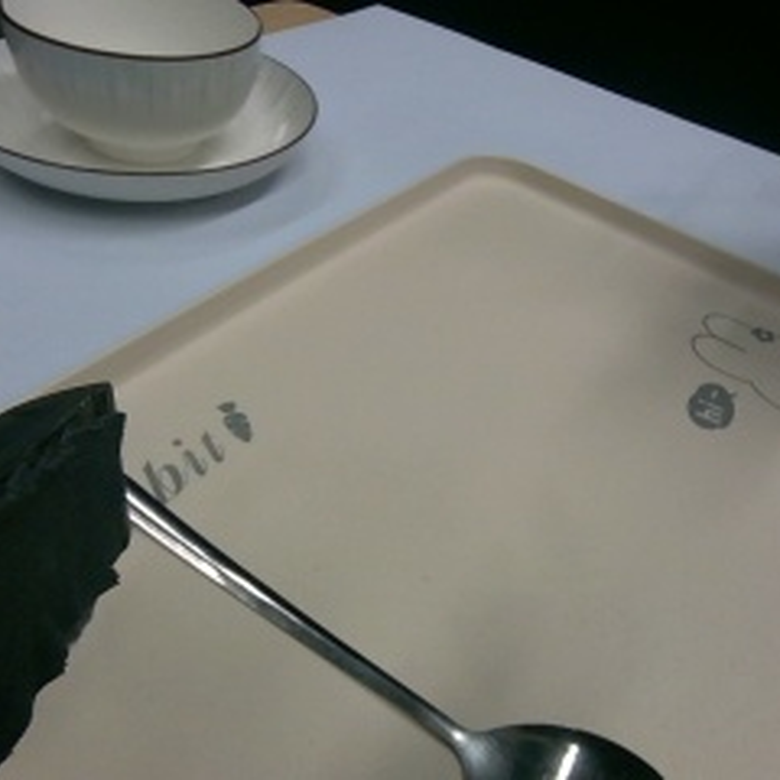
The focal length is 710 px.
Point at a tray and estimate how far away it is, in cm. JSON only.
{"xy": [479, 420], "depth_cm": 26.7}
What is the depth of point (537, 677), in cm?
19.6
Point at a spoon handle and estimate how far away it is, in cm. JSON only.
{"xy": [154, 518], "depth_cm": 21.3}
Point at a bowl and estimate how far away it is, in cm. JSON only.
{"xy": [134, 66], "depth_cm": 29.2}
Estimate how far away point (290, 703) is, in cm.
18.0
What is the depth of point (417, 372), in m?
0.281
